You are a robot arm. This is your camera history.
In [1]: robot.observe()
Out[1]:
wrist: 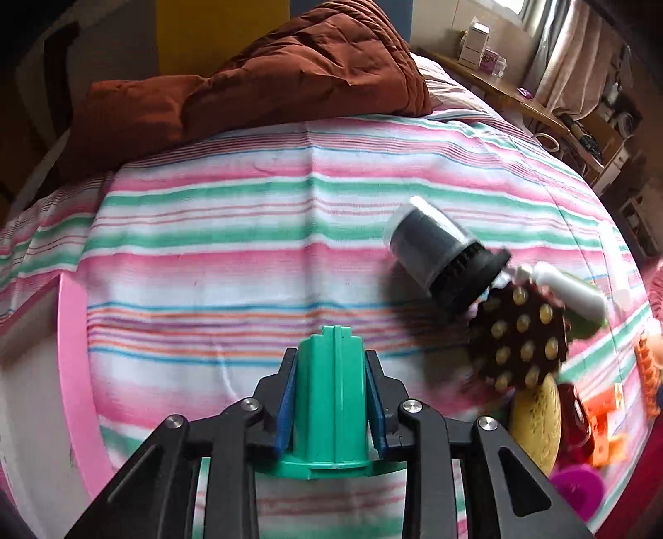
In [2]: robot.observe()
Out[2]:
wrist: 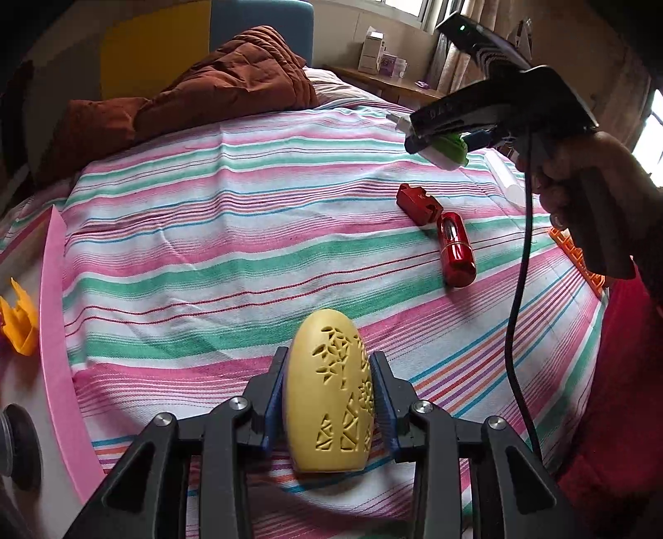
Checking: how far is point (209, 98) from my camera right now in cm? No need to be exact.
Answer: 25
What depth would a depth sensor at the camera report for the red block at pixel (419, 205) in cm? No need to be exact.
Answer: 21
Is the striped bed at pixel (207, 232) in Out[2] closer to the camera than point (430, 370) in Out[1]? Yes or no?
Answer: No
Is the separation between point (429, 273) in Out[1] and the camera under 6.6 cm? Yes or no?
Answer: No
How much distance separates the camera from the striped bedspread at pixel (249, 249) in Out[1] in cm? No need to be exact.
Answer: 15
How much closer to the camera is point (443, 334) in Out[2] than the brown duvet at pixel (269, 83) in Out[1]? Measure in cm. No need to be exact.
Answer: 4
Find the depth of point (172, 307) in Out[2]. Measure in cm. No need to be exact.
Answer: 12
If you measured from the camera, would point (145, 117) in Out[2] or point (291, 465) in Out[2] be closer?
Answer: point (291, 465) in Out[2]
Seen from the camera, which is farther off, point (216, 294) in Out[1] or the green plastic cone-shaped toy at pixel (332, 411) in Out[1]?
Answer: point (216, 294) in Out[1]
